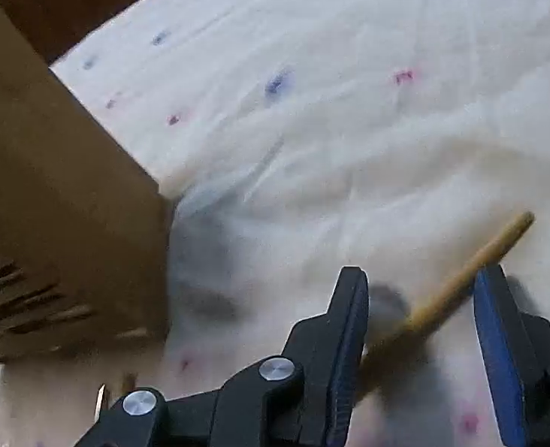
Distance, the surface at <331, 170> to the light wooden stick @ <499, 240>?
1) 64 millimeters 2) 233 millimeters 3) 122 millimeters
1)
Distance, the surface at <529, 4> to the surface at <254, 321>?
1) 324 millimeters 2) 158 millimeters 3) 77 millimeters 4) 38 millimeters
2)
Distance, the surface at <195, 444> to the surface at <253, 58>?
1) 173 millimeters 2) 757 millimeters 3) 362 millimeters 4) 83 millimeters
1)
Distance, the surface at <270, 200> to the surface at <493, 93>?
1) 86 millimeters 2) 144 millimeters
1)
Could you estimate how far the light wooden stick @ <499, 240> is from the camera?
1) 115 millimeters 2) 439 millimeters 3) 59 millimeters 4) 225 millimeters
1)
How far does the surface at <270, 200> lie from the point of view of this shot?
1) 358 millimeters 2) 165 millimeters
2)
